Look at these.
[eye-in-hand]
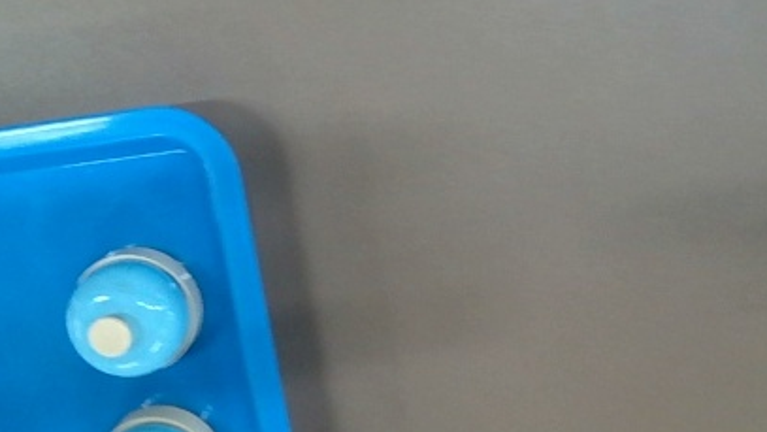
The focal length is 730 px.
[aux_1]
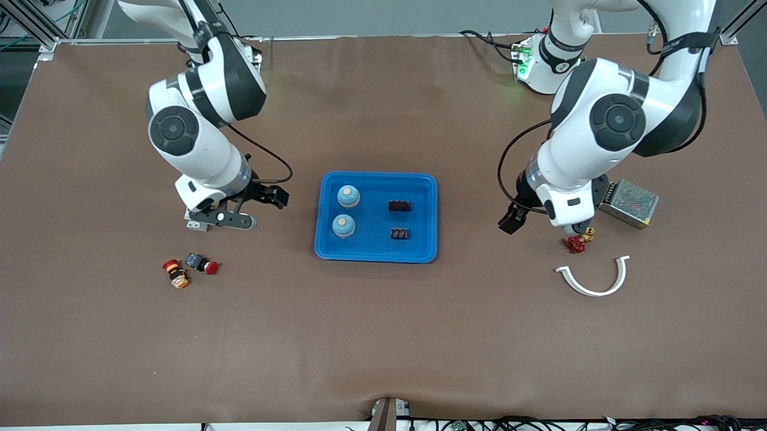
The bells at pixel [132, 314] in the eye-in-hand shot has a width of 6.2 centimeters.
